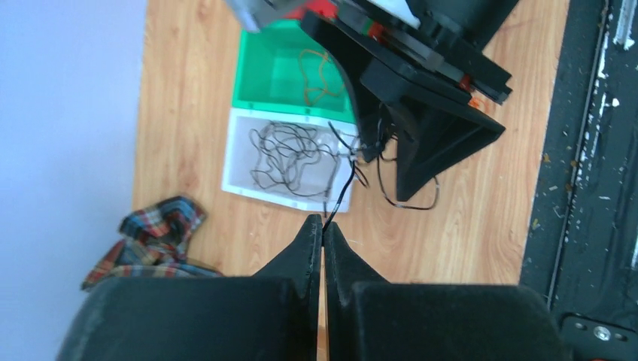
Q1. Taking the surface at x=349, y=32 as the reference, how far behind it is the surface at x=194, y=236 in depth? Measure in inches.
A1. 18.1 inches, approximately.

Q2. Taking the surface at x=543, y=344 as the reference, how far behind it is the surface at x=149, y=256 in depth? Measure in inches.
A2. 23.2 inches, approximately.

